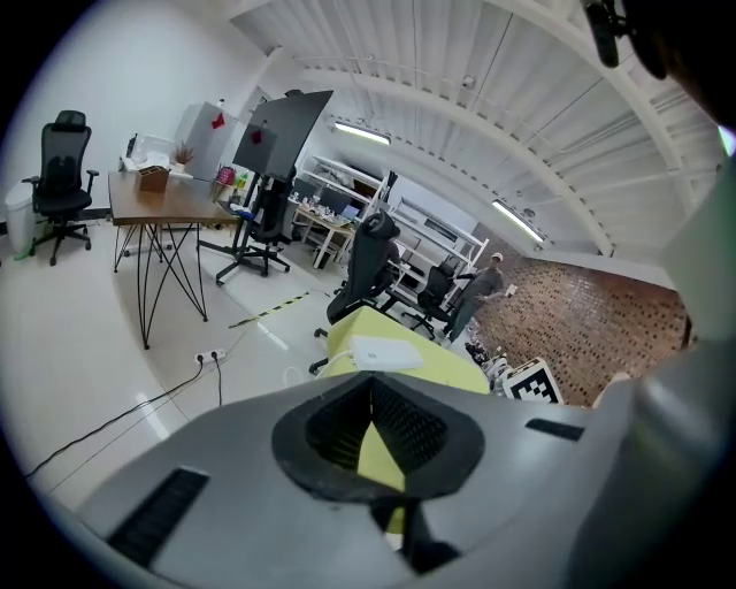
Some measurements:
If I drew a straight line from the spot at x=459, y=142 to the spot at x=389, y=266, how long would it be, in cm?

~228.5 cm

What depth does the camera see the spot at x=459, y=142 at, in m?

~2.031 m

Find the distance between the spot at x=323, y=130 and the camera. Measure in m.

~3.078 m

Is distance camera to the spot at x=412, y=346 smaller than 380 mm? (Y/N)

N

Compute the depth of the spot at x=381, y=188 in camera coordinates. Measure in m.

~3.086 m

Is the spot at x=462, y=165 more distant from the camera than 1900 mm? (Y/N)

Y

